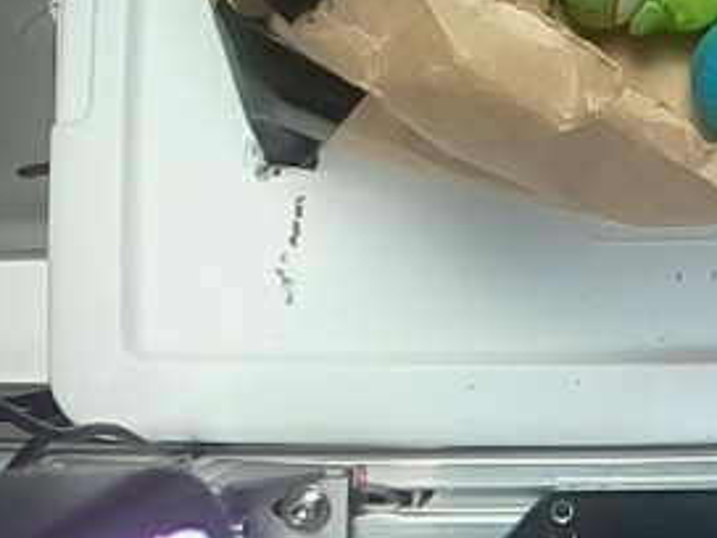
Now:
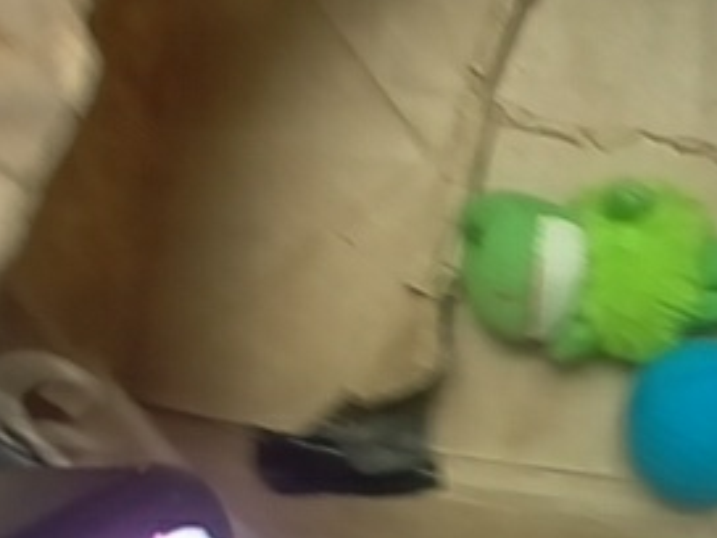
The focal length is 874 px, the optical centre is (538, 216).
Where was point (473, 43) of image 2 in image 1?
out of view
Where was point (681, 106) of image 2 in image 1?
out of view
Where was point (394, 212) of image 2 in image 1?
out of view
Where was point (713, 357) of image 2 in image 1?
out of view
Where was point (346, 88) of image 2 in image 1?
out of view
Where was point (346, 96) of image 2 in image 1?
out of view
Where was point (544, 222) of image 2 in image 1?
out of view
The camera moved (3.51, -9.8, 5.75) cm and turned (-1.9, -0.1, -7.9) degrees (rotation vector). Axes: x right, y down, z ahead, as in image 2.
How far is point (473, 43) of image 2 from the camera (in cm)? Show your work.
Same point in image 1: out of view, so can't triangulate
Estimated depth: about 23.6 cm
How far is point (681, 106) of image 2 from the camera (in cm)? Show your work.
Same point in image 1: out of view, so can't triangulate
Estimated depth: about 23.9 cm
